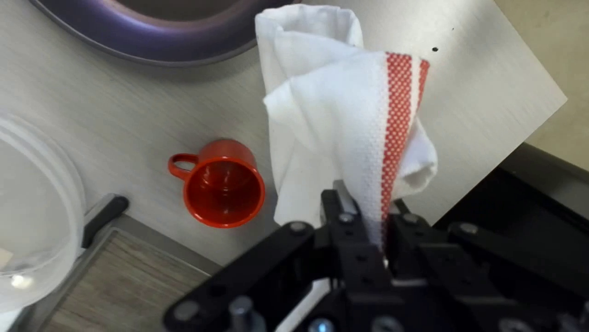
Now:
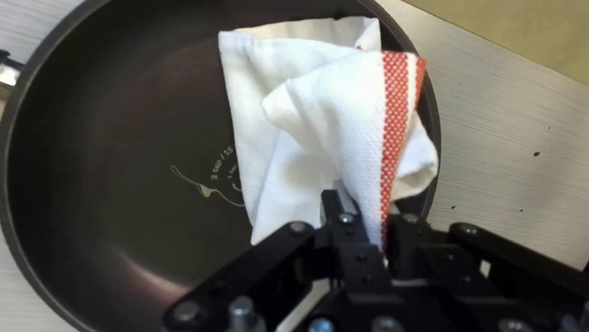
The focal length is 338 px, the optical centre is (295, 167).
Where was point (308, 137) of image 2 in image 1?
moved
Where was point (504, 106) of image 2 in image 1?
out of view
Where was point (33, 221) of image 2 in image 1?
out of view
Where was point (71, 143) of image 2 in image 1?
out of view
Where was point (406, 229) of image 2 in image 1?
on the gripper
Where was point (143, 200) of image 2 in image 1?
out of view
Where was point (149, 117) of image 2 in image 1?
out of view
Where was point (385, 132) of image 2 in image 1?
moved
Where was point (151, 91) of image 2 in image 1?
out of view
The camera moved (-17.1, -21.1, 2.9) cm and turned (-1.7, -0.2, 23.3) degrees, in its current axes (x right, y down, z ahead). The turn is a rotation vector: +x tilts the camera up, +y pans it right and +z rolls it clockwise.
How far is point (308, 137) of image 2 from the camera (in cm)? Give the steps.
Match in image 1: it moved, so can't triangulate
Depth ≈ 15.0 cm
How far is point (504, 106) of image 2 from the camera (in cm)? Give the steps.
Match in image 1: out of view, so can't triangulate
Depth ≈ 35.3 cm
